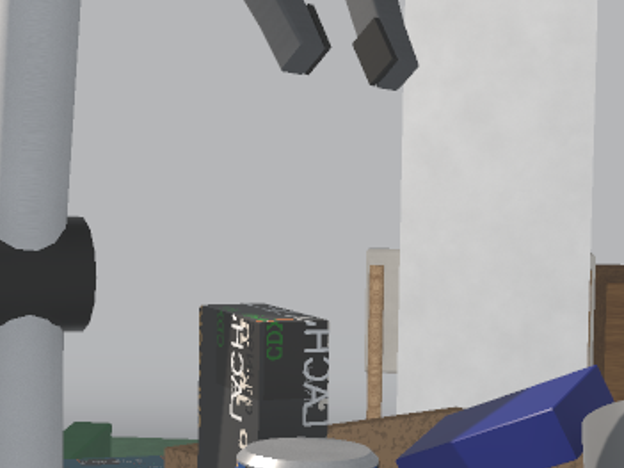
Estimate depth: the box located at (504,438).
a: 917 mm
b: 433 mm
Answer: a
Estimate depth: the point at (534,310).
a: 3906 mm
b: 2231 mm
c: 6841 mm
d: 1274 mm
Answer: b
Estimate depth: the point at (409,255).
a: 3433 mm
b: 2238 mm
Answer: b
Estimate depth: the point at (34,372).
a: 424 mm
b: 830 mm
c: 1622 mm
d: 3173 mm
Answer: b
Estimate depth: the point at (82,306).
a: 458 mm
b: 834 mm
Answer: b
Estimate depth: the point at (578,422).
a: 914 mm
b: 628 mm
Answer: a
